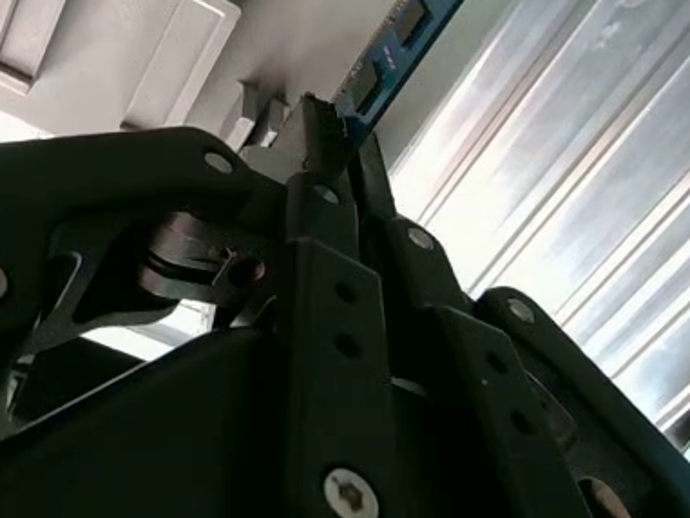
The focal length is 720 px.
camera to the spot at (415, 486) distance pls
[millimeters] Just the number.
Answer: 84
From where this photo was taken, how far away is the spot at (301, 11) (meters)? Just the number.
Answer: 0.217
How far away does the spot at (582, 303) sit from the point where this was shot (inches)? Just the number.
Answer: 11.9
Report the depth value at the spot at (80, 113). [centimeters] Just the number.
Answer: 23.0
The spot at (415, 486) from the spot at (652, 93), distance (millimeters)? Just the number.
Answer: 210
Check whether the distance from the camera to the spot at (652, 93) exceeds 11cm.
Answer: Yes
